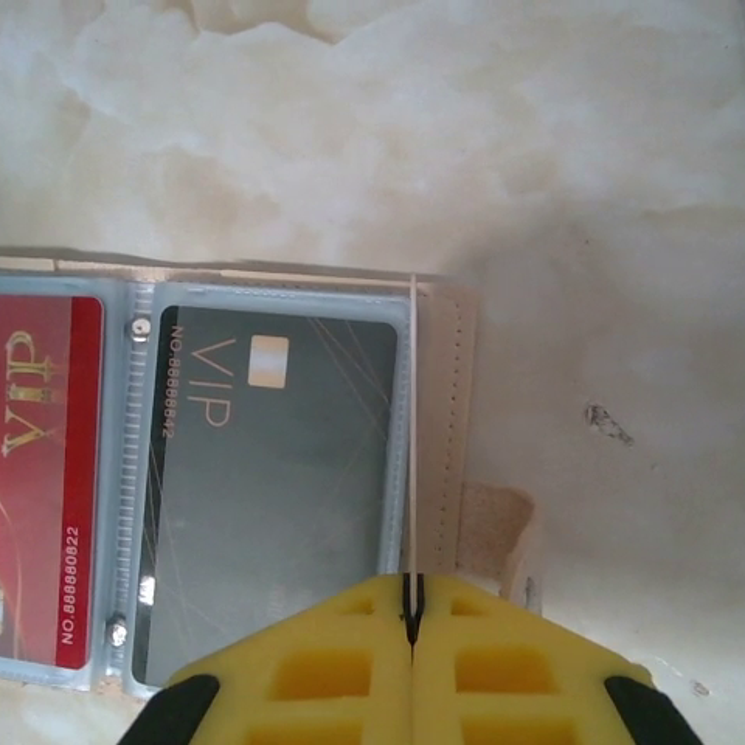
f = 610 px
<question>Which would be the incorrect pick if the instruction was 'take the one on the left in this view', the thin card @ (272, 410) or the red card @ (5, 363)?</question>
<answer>The thin card.</answer>
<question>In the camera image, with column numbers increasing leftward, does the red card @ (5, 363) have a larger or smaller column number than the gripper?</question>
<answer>Larger.</answer>
